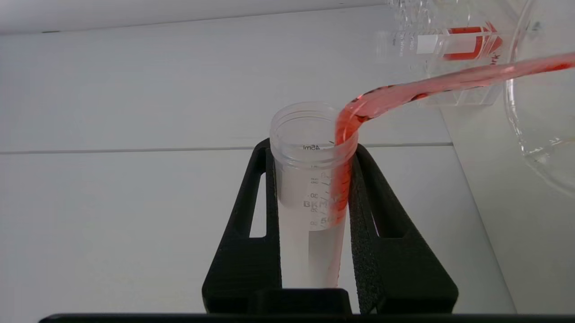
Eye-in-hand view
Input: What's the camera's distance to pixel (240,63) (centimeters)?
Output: Approx. 53.9 cm.
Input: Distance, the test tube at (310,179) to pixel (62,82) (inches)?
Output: Approx. 24.9 in.
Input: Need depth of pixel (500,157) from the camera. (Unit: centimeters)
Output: Approx. 30.7 cm.
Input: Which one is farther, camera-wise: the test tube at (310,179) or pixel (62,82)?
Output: Pixel (62,82).
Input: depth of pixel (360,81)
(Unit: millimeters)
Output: Approx. 486 mm.
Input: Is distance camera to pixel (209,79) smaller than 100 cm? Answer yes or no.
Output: Yes.
